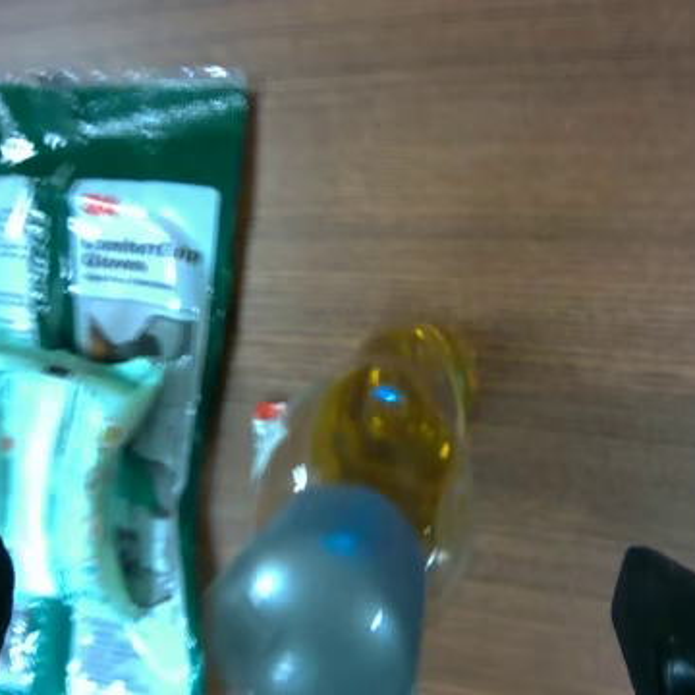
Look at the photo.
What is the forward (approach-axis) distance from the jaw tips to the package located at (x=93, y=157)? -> 0.19 metres
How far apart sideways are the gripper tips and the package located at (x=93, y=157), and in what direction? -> left by 0.09 metres
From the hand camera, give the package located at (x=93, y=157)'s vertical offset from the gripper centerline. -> up by 0.04 metres
